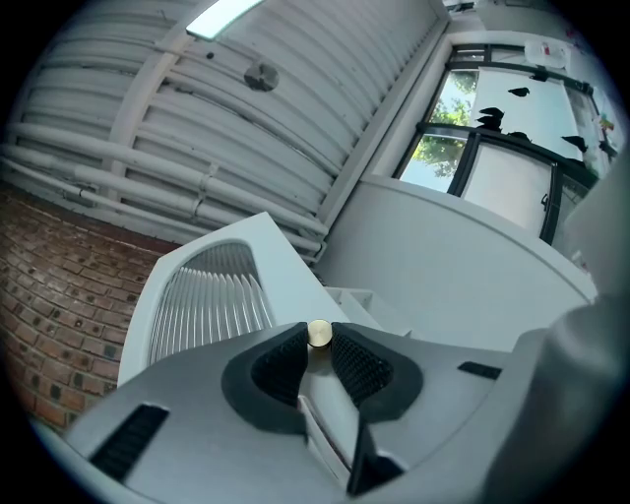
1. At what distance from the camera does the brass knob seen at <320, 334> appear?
The z-distance from the camera to the brass knob seen at <320, 334> is 10.4 cm.
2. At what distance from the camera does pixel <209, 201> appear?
The z-distance from the camera to pixel <209, 201> is 80.3 cm.
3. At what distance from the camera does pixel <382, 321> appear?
The z-distance from the camera to pixel <382, 321> is 75.2 cm.
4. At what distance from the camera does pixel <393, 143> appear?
The z-distance from the camera to pixel <393, 143> is 122.6 cm.
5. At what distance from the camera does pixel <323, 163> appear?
The z-distance from the camera to pixel <323, 163> is 133.8 cm.
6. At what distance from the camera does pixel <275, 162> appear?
The z-distance from the camera to pixel <275, 162> is 113.3 cm.
